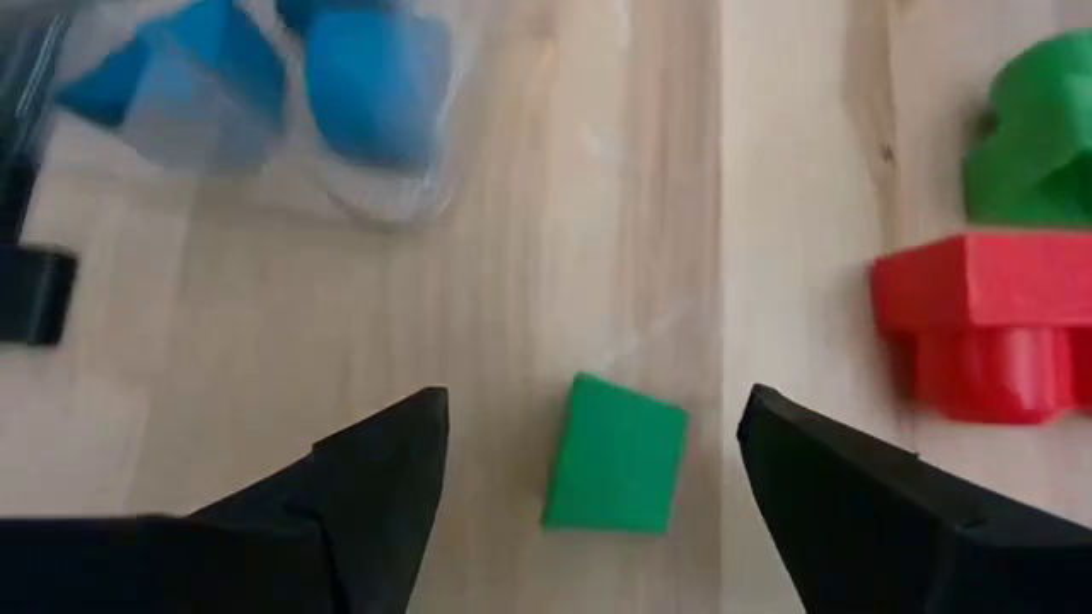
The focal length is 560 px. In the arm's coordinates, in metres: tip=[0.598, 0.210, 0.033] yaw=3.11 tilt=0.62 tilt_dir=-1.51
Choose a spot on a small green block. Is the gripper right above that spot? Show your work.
Small green block: pixel (615, 457)
Where the gripper would land: (599, 408)
Gap right in the picture ≈ 0.003 m
Gap up in the picture ≈ -0.010 m
Picture right, in the arm's axes = (cos(yaw), sin(yaw)) = (cos(3.11), sin(3.11)) = (-1.000, 0.032)
Picture up, in the arm's axes = (-sin(yaw), cos(yaw)) = (-0.032, -1.000)
Move = gap right × picture right + gap up × picture up = 0.003 × (-1.000, 0.032) + (-0.010) × (-0.032, -1.000) = (-0.003, 0.010) m
Goal = tip + move = (0.598, 0.210) + (-0.003, 0.010) = (0.595, 0.220) m
Distance to move = √((-0.003)² + 0.010²) = 0.010 m
Lined up (within 0.02 m)? 0.010 < 0.02, so yes
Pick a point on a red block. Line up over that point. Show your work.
Red block: pixel (990, 324)
Where the gripper would land: (599, 408)
Gap right in the picture ≈ 0.075 m
Gap up in the picture ≈ 0.014 m
Picture right, in the arm's axes = (cos(yaw), sin(yaw)) = (cos(3.11), sin(3.11)) = (-1.000, 0.032)
Picture up, in the arm's axes = (-sin(yaw), cos(yaw)) = (-0.032, -1.000)
Move = gap right × picture right + gap up × picture up = 0.075 × (-1.000, 0.032) + 0.014 × (-0.032, -1.000) = (-0.075, -0.012) m
Goal = tip + move = (0.598, 0.210) + (-0.075, -0.012) = (0.523, 0.198) m
Distance to move = √((-0.075)² + (-0.012)²) = 0.076 m
Lined up already (within 0.02 m)? 0.076 ≥ 0.02, so no
